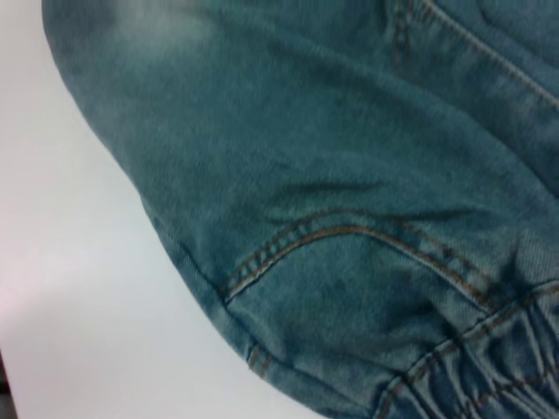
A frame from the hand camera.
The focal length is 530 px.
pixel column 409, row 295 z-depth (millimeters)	222
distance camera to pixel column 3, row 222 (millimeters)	305
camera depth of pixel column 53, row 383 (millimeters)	264
